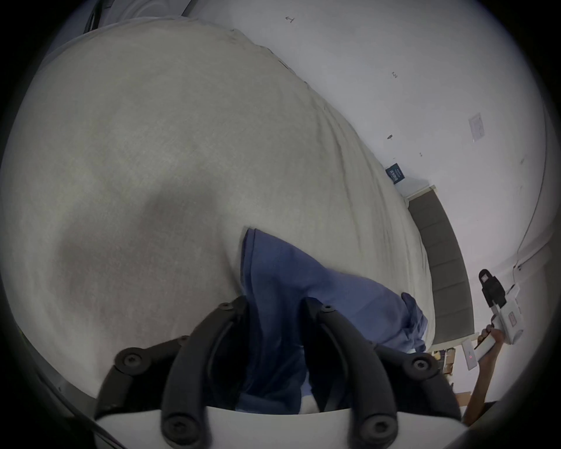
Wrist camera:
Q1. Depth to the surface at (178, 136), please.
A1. 11 centimetres.

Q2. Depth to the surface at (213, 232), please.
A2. 11 centimetres.

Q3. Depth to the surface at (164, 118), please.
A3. 11 centimetres.

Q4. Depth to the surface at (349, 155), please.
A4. 40 centimetres.

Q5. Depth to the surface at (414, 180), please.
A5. 108 centimetres.

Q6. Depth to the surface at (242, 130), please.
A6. 17 centimetres.

